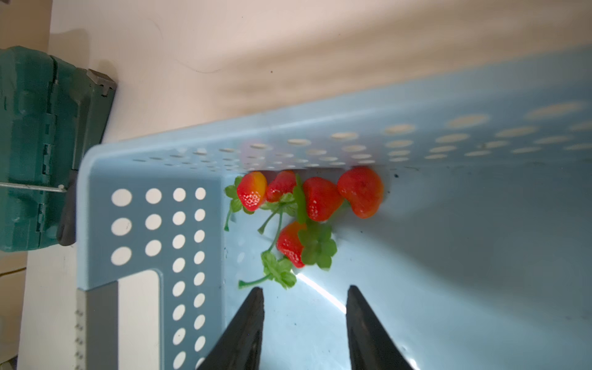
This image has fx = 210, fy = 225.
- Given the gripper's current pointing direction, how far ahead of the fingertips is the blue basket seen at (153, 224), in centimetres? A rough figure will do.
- 4 centimetres
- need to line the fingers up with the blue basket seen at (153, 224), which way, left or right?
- left
